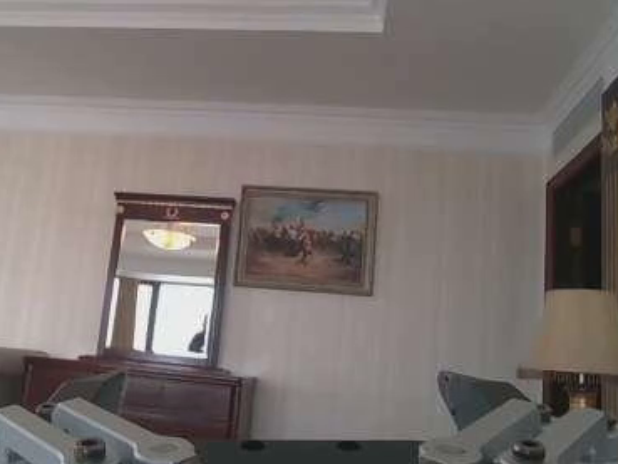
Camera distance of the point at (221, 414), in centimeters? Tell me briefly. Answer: The camera is separated from the point at (221, 414) by 309.8 cm.
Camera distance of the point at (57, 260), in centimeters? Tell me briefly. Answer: The camera is separated from the point at (57, 260) by 374.7 cm.
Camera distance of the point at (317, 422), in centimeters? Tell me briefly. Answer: The camera is separated from the point at (317, 422) by 349.9 cm.
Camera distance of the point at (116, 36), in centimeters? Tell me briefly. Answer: The camera is separated from the point at (116, 36) by 310.6 cm.
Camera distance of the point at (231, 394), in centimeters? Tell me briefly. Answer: The camera is separated from the point at (231, 394) by 311.5 cm.
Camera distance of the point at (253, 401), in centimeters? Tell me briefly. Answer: The camera is separated from the point at (253, 401) by 353.6 cm.
